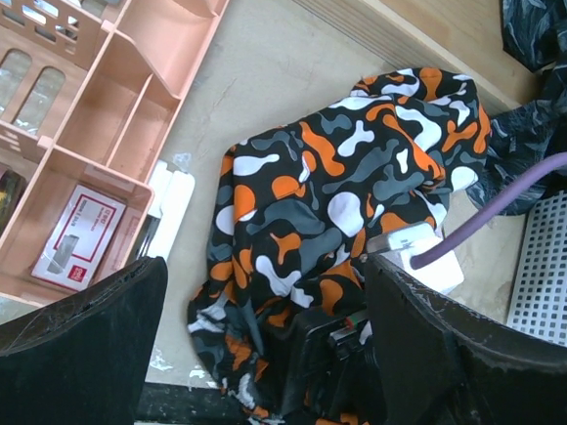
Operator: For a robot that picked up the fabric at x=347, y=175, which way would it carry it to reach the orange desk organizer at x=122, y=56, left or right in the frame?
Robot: left
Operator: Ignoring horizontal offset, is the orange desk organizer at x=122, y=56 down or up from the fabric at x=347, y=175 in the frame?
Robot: up
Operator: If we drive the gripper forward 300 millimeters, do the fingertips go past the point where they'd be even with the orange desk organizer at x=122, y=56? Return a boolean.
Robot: true
